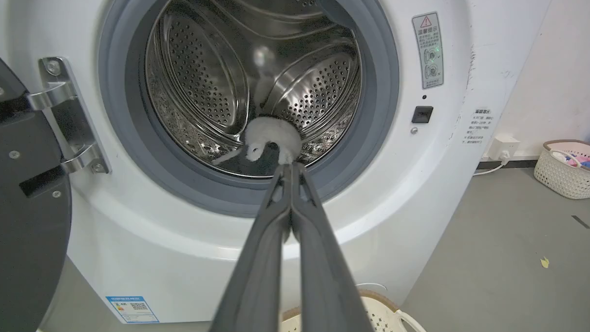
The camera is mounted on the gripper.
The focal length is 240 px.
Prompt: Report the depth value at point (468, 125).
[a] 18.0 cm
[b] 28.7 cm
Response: b

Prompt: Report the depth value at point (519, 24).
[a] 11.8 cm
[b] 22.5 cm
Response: b

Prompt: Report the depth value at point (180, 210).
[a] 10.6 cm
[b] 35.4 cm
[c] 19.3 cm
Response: b

